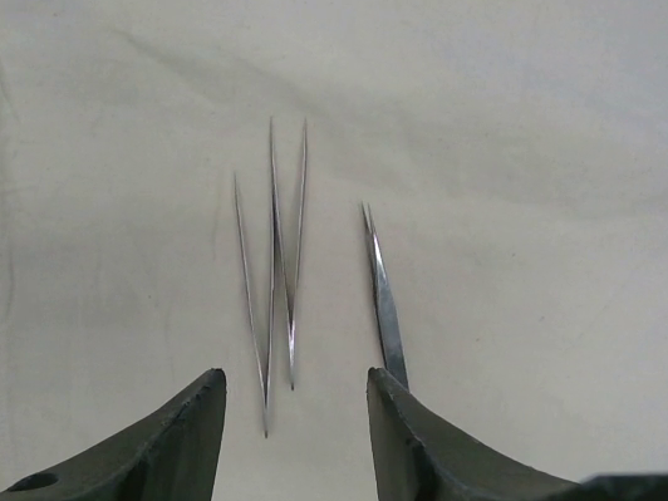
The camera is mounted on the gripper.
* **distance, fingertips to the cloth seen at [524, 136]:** 17.9 centimeters
